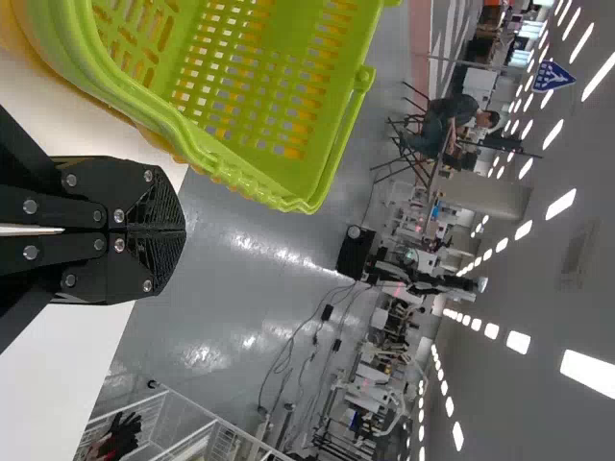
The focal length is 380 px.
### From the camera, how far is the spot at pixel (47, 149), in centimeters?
~31 cm

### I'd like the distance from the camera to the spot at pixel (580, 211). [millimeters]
~5164 mm

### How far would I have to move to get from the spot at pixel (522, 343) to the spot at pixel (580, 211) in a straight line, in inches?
~83 in

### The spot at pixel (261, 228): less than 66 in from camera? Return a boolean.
false

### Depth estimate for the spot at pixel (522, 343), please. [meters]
~5.67 m

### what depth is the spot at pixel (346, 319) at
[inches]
~241 in

